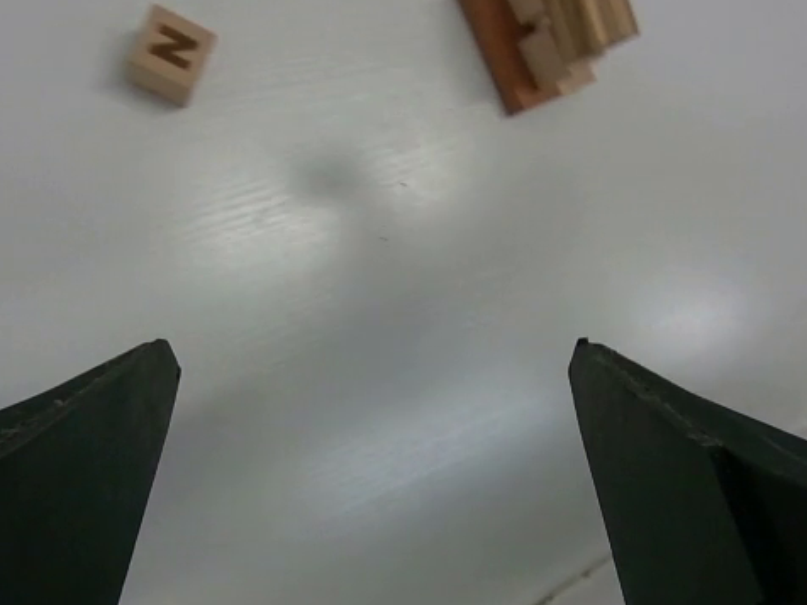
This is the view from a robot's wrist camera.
(1) Determine if the end effector, advanced 40 centimeters along its pointing direction, would still be short of the small cube near (173, 46).
Solution: no
(2) teleop check: sideways distance from claw to the small cube near (173, 46)? Answer in a sentence.
Solution: The left-right offset of the small cube near (173, 46) with respect to the end effector is 9.2 centimeters to the left.
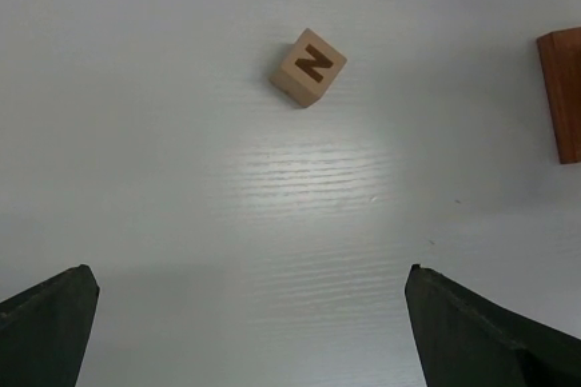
(3) Determine if the end effector, advanced 30 centimeters along its pointing direction, would still be short of the tan cube near (313, 64).
Solution: no
(4) teleop check: sideways distance from claw to the tan cube near (313, 64)? Answer in a sentence.
Solution: The left-right offset of the tan cube near (313, 64) with respect to the end effector is 3.2 centimeters to the right.
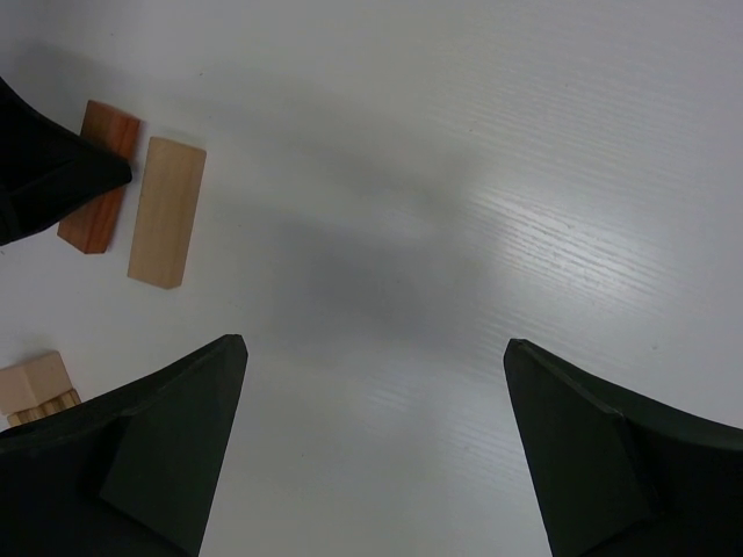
(5) Determine if the end effector, advanced 4 centimeters along its pointing direction, would still be short of the plain tan cube near (35, 382).
Solution: yes
(6) teleop check: sideways distance from claw to the plain tan cube near (35, 382)? Answer in a sentence.
Solution: The left-right offset of the plain tan cube near (35, 382) with respect to the end effector is 22.5 centimeters to the left.
